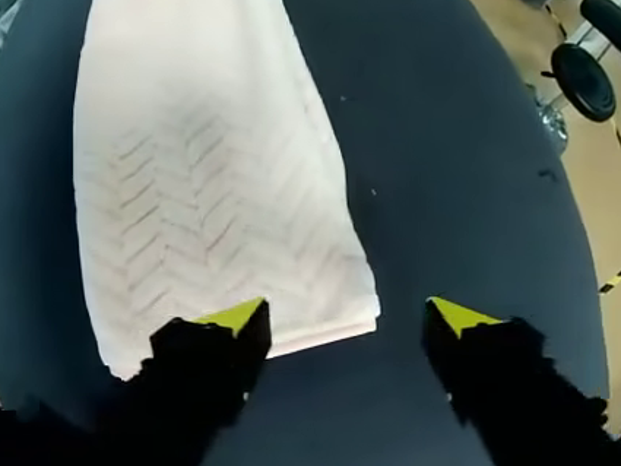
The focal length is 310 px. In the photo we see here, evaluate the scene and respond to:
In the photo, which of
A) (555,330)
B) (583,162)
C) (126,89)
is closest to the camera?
(555,330)

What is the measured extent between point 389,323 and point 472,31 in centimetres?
26.7

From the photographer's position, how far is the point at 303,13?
0.22m

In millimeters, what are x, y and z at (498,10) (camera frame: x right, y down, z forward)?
(892, -1067, 992)

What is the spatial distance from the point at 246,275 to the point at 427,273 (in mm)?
116

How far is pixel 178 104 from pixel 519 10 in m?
1.72

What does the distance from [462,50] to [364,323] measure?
237mm

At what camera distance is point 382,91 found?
8.22 inches

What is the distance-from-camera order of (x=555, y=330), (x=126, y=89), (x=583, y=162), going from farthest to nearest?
1. (x=583, y=162)
2. (x=126, y=89)
3. (x=555, y=330)

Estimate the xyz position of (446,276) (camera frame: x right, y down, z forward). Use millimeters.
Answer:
(90, 31, 191)

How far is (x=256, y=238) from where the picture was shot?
7.50 inches

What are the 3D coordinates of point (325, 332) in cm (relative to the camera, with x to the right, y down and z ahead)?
(0.7, 5.3, 15.8)

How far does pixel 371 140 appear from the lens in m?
0.20

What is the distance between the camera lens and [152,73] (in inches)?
8.18

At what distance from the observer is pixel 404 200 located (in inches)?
7.82

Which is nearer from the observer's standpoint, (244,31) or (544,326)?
(544,326)

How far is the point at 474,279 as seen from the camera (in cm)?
18.9

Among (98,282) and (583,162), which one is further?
(583,162)

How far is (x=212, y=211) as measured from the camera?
0.20 meters

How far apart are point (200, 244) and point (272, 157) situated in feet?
0.24

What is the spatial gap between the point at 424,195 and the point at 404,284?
6.2 centimetres

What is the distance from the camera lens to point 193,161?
0.656 ft
